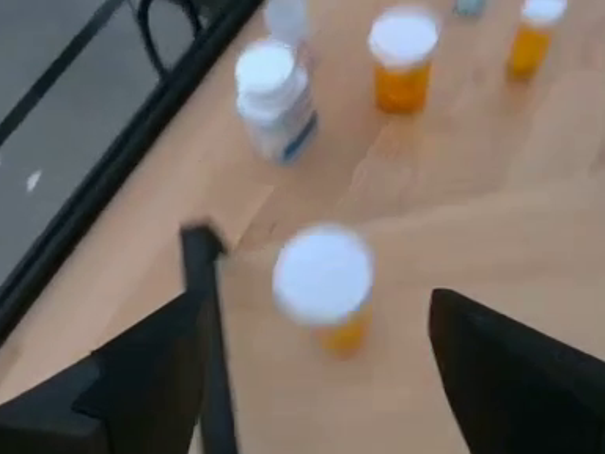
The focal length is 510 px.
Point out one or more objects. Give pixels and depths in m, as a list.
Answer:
- dark end wall [220,421]: 0.152 m

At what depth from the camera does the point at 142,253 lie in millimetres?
379

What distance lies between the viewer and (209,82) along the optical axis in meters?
0.432

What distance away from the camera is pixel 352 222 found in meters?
0.362

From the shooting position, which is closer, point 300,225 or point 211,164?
point 300,225

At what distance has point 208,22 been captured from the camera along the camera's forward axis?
1.416 ft

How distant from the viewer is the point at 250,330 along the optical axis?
19.4cm

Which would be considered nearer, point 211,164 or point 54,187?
point 211,164

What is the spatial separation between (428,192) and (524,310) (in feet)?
0.615

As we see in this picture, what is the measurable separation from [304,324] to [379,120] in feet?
0.784

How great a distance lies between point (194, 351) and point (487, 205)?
0.147 meters

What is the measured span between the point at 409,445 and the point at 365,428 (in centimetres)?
1.5

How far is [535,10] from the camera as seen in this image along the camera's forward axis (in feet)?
1.093

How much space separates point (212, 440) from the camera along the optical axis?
0.150m

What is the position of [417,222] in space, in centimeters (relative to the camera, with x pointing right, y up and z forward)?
(4.4, 0.2, 20.1)

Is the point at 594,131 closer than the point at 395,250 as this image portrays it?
No

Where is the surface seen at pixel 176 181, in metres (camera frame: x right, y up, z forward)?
(-0.100, 0.036, 0.399)

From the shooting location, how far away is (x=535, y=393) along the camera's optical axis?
71mm
